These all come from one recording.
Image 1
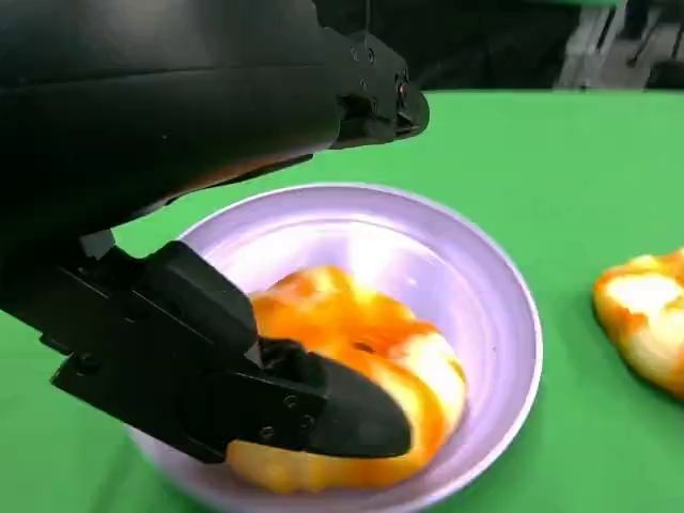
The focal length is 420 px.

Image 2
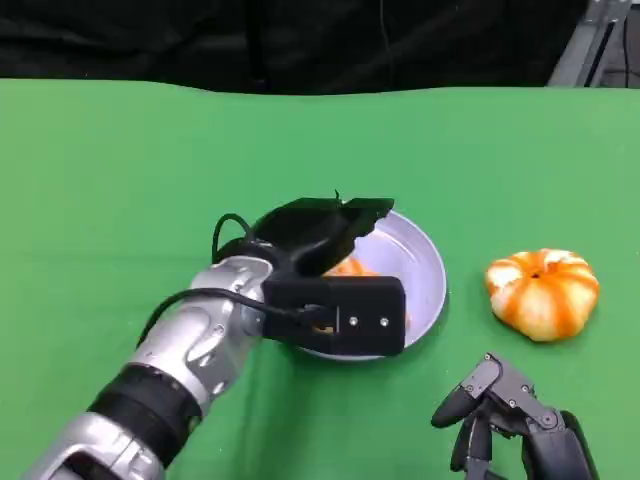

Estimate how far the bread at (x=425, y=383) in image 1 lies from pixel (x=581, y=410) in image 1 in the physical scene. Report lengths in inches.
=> 3.4 inches
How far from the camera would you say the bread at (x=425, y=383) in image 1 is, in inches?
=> 6.3 inches
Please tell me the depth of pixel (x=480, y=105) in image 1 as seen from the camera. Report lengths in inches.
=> 17.5 inches
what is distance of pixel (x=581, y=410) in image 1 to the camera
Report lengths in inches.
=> 7.5 inches
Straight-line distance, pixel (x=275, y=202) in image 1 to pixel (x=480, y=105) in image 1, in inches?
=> 11.0 inches
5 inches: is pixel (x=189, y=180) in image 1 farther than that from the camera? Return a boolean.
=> False
